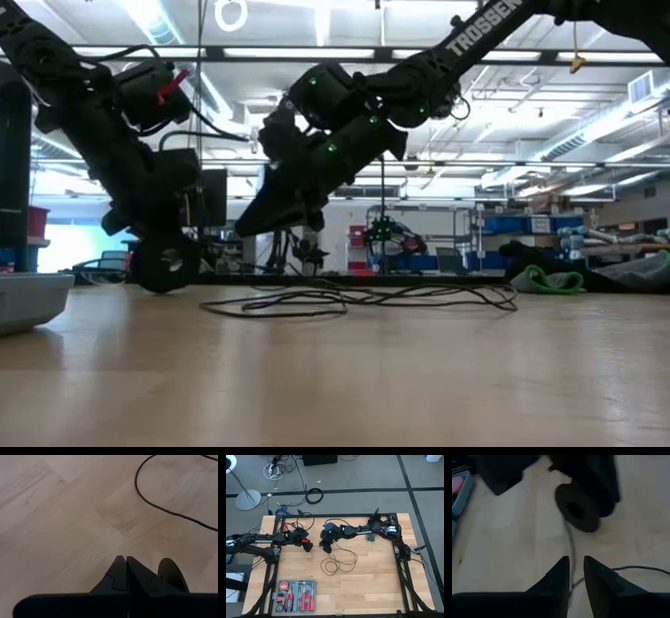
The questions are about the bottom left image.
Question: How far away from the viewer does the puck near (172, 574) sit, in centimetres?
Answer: That's 11.2 centimetres.

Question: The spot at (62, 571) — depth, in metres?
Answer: 0.139 metres or so.

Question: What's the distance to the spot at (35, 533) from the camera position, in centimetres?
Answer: 14.7 centimetres from the camera.

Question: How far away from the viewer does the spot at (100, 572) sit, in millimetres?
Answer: Roughly 142 millimetres from the viewpoint.

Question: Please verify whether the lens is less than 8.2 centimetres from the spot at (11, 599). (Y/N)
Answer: N

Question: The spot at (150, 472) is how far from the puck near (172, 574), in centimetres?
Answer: Somewhere around 12.9 centimetres.

